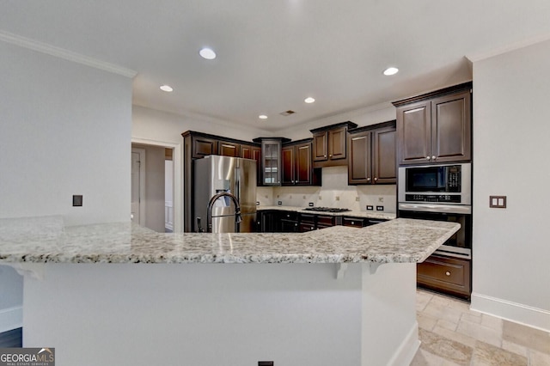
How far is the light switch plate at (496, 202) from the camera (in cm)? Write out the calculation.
Opposite edges: (488, 202), (506, 202)
Physical size: about 16.7 cm
Apparent size = 506 - 488 = 18 px
Focal length: about 230 px
Depth = focal length * physical size / apparent size = 230 * 16.7 / 18 = 213.4 cm
